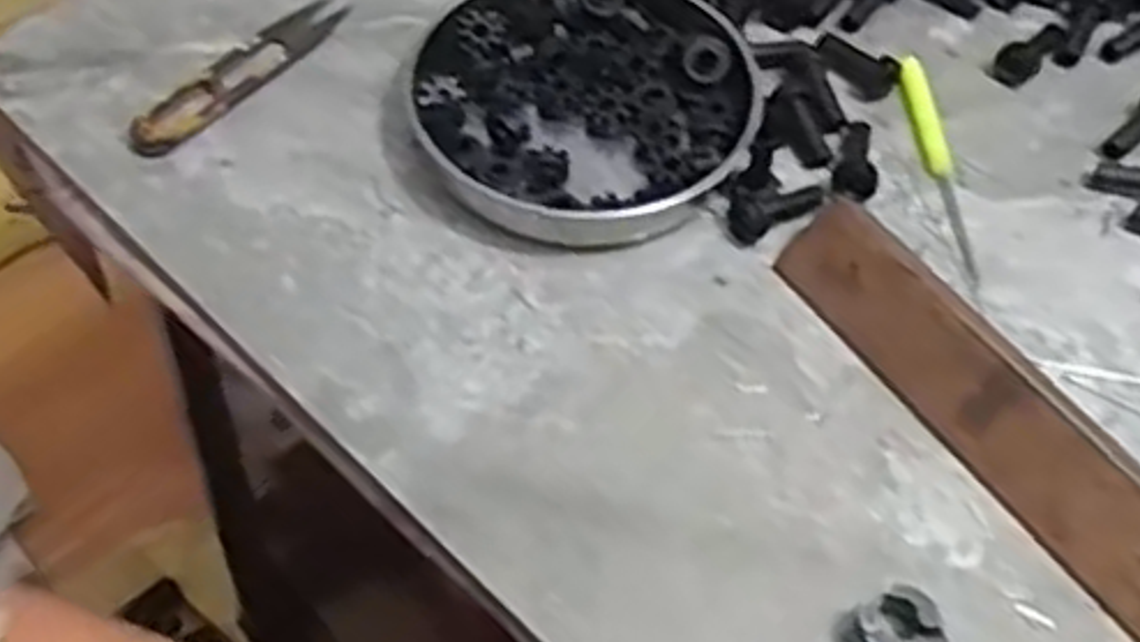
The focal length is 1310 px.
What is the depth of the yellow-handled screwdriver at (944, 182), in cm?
51.7
